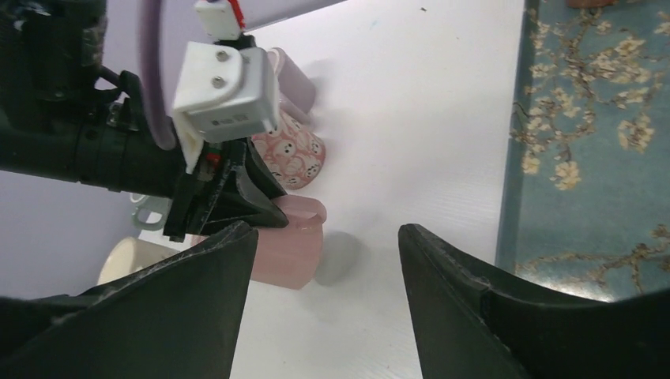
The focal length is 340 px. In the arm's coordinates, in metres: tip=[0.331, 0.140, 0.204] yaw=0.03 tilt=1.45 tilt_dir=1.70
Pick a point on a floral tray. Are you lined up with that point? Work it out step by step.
Floral tray: at (585, 238)
Going straight down, the gripper lands at: (468, 306)
Gap right in the picture ≈ 0.095 m
Gap up in the picture ≈ 0.036 m
Picture right, in the arm's axes = (cos(yaw), sin(yaw)) = (cos(0.03), sin(0.03)) = (1.000, 0.030)
Picture up, in the arm's axes = (-sin(yaw), cos(yaw)) = (-0.030, 1.000)
Move = gap right × picture right + gap up × picture up = 0.095 × (1.000, 0.030) + 0.036 × (-0.030, 1.000) = (0.094, 0.039) m
Goal = tip + move = (0.331, 0.140) + (0.094, 0.039) = (0.425, 0.179) m
Distance to move = √(0.094² + 0.039²) = 0.102 m
Lined up (within 0.02 m)? 0.102 ≥ 0.02, so no
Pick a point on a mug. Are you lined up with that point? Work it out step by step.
Mug: at (289, 246)
Going straight down, the gripper lands at: (468, 306)
Gap right in the picture ≈ -0.128 m
Gap up in the picture ≈ 0.056 m
Picture right, in the arm's axes = (cos(yaw), sin(yaw)) = (cos(0.03), sin(0.03)) = (1.000, 0.030)
Picture up, in the arm's axes = (-sin(yaw), cos(yaw)) = (-0.030, 1.000)
Move = gap right × picture right + gap up × picture up = -0.128 × (1.000, 0.030) + 0.056 × (-0.030, 1.000) = (-0.130, 0.052) m
Goal = tip + move = (0.331, 0.140) + (-0.130, 0.052) = (0.201, 0.192) m
Distance to move = √((-0.130)² + 0.052²) = 0.140 m
Lined up (within 0.02 m)? 0.140 ≥ 0.02, so no
